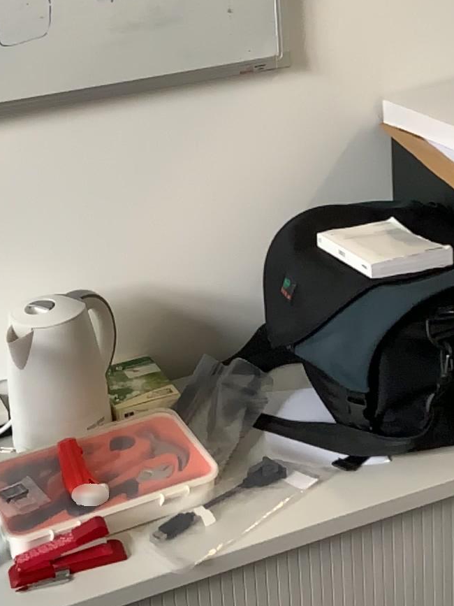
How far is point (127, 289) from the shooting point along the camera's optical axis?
170 centimetres

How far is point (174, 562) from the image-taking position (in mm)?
1351

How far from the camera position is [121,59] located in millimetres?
1540

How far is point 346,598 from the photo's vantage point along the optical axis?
1501 mm

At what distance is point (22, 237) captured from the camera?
1.60 m

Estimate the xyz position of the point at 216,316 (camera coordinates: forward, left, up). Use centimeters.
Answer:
(178, 2, -2)

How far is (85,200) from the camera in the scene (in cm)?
161

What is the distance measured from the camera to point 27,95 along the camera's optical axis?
4.94 ft

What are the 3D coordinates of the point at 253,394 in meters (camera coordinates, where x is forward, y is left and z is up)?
(1.68, -0.04, -0.13)

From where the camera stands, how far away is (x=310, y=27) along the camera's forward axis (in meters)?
1.65

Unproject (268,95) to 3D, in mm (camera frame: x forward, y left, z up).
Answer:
(1670, -64, 313)

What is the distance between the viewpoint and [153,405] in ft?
5.28
